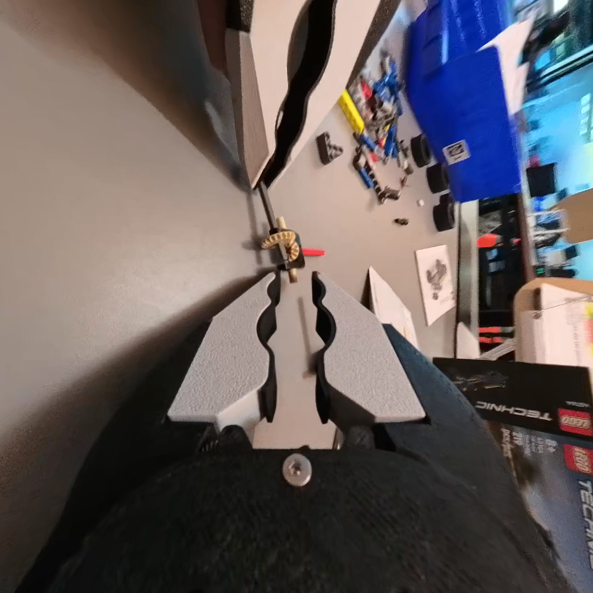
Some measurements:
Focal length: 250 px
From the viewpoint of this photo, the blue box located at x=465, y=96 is 0.336 m away.
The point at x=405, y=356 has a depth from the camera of 0.080 m.
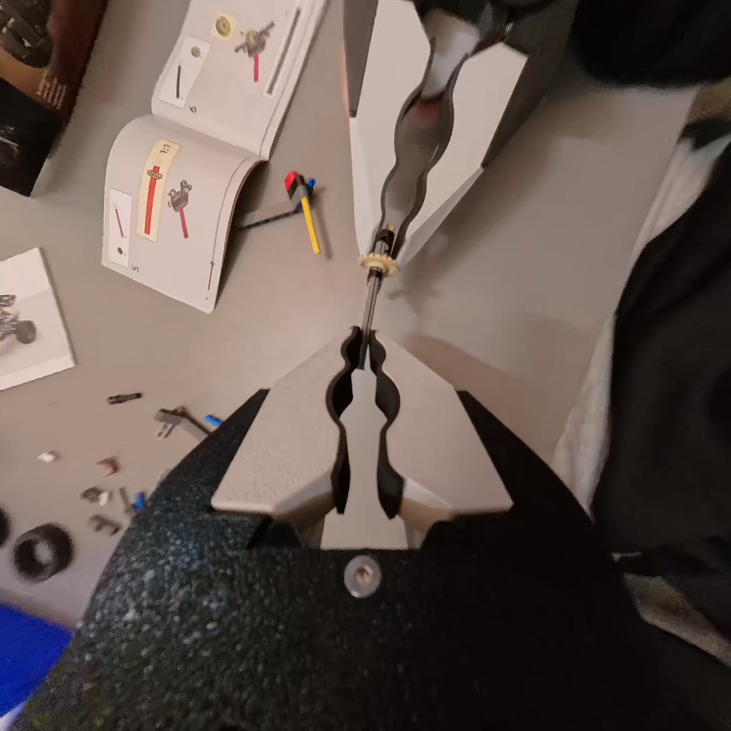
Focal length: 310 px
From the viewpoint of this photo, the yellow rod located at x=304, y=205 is 0.218 m away.
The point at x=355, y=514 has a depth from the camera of 0.239 m.
